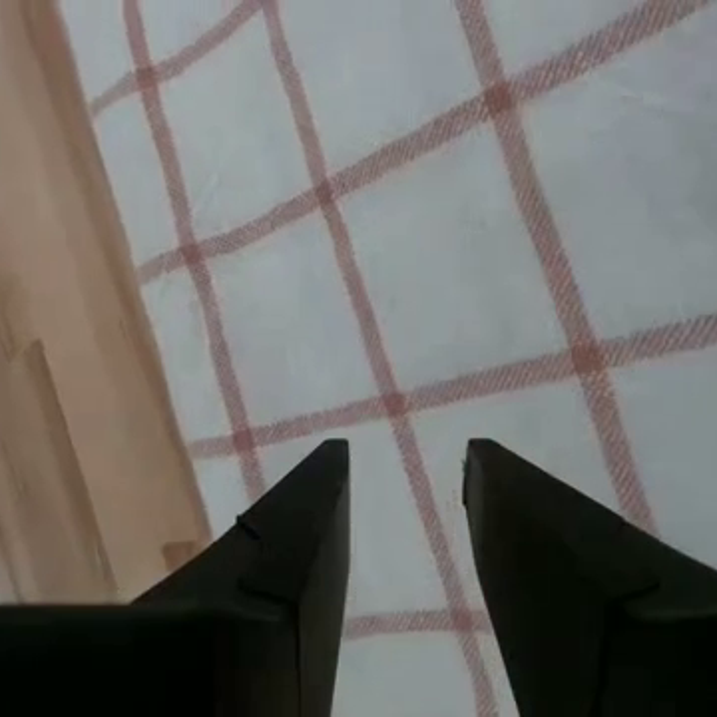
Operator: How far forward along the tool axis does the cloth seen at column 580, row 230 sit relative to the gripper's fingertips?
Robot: approx. 5.4 cm
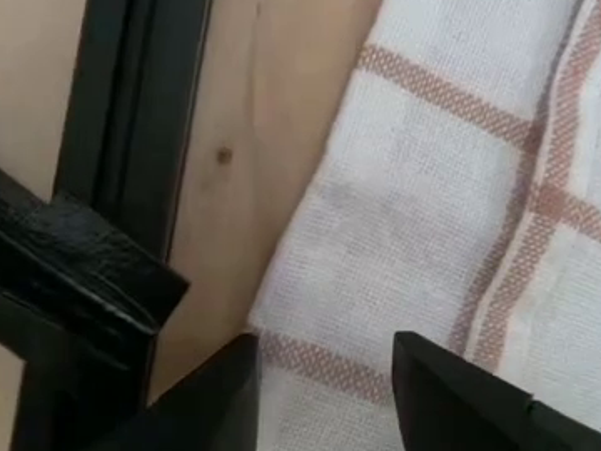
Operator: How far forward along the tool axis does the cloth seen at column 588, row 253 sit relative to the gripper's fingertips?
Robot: approx. 1.7 cm
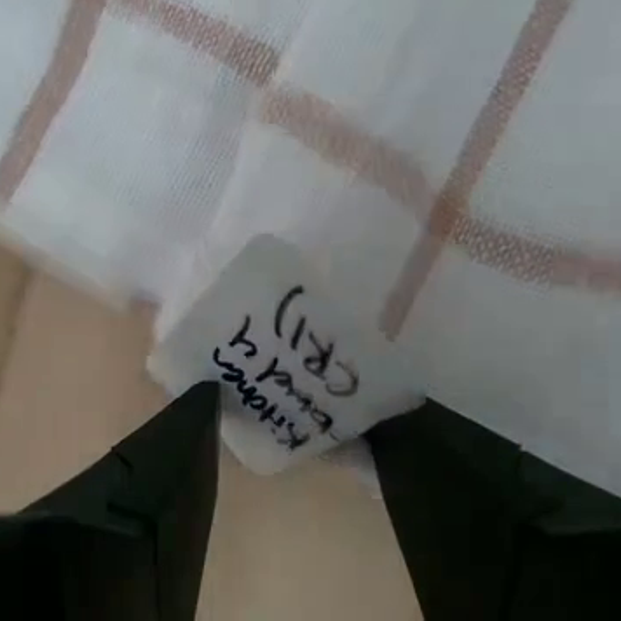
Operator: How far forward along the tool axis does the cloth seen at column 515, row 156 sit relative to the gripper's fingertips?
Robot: approx. 1.8 cm
